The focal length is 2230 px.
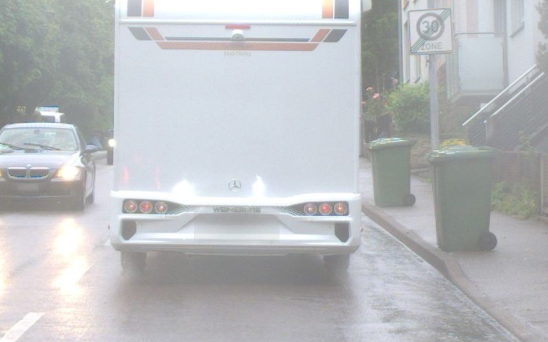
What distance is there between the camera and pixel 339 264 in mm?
19919

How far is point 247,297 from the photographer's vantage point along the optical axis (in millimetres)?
19221

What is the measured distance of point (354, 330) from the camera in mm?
19436

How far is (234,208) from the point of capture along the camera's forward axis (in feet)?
63.4

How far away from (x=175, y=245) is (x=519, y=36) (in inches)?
1196

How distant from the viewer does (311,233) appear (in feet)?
63.5

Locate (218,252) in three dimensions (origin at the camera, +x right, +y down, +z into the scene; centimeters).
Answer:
(-49, 71, 1938)

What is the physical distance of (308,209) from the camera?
1935 cm

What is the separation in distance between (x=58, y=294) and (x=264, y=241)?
73.4 inches

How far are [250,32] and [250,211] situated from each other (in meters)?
1.56

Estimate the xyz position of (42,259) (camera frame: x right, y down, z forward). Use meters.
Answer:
(-2.43, 0.92, 23.33)

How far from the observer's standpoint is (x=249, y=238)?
1930cm

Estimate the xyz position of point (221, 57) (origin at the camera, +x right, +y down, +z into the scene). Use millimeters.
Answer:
(-457, -984, 19364)

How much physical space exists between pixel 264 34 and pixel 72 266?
13.2 ft

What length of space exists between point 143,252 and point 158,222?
287mm

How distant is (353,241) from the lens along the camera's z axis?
19366mm

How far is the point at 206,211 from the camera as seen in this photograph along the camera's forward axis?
19312 millimetres
